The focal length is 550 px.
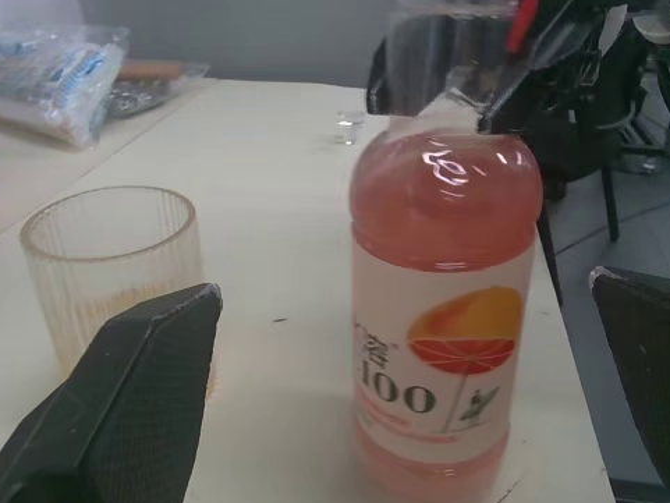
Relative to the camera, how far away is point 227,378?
28.3 cm

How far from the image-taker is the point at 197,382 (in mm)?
85

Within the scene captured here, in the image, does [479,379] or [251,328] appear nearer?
[479,379]

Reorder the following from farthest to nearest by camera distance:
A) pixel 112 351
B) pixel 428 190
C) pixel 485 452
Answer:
pixel 485 452 > pixel 428 190 > pixel 112 351

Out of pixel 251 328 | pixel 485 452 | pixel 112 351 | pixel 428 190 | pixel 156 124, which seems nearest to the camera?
pixel 112 351

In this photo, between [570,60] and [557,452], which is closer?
[570,60]

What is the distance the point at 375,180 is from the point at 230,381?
15.5cm

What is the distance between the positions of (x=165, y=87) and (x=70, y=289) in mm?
512

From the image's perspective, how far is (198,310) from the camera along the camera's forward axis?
0.289 feet

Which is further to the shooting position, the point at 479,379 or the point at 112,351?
the point at 479,379

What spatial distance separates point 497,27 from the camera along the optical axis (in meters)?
0.15

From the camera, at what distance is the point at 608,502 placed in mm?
215

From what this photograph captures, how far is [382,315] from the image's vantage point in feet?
0.60

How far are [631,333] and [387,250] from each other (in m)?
0.09

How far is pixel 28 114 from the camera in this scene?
21.43 inches

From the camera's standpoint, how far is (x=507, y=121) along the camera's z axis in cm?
16.4

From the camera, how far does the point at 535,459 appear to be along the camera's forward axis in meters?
0.23

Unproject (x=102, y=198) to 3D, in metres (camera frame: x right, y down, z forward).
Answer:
(-0.107, -0.024, 0.256)

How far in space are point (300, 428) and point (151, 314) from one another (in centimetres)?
19.0

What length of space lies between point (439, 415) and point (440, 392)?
11 millimetres

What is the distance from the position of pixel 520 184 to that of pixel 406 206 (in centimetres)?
3.5

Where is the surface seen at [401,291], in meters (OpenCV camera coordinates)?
(0.021, 0.013, 0.174)

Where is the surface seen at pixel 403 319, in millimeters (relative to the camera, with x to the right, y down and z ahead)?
(22, 22, 178)
